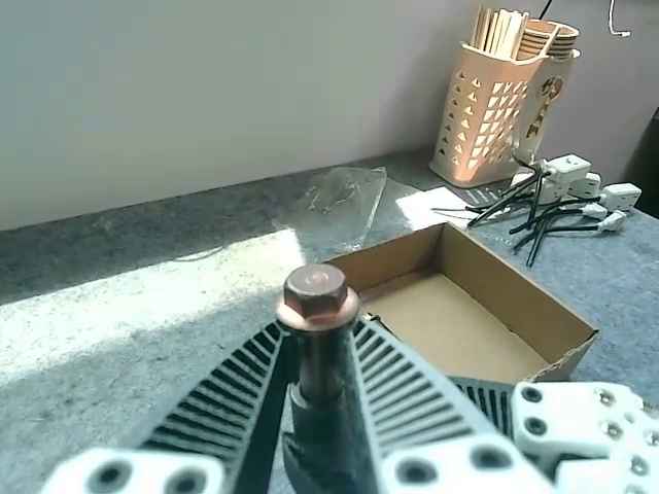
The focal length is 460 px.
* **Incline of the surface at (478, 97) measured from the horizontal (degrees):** 87 degrees
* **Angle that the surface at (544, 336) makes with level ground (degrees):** 88 degrees
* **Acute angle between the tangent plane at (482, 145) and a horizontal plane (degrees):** 88 degrees
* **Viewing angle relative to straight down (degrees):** 54 degrees
